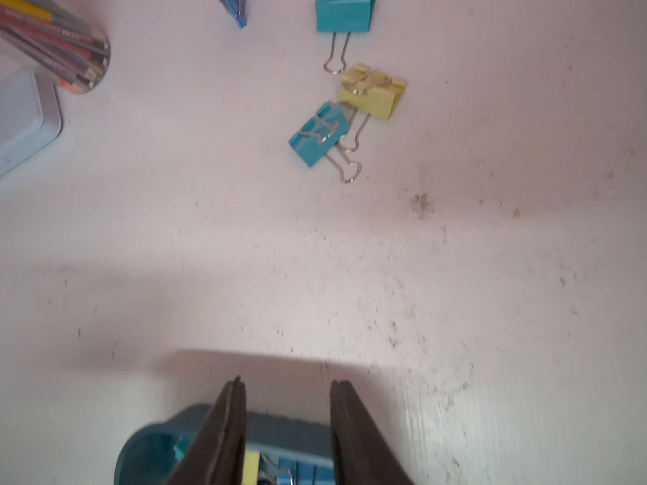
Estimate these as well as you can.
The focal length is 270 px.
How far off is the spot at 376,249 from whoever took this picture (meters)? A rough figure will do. In this image, the depth of the spot at 376,249 is roughly 0.25 m.
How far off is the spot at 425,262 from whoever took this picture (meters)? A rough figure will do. In this image, the depth of the spot at 425,262 is roughly 0.24 m.
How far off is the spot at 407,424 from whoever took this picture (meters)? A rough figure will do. In this image, the depth of the spot at 407,424 is roughly 0.24 m.
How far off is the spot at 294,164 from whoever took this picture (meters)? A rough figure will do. In this image, the depth of the spot at 294,164 is roughly 0.27 m.
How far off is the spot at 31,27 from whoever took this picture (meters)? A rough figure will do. In this image, the depth of the spot at 31,27 is roughly 0.26 m.
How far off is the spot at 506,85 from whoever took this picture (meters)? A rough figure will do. In this image, the depth of the spot at 506,85 is roughly 0.24 m.
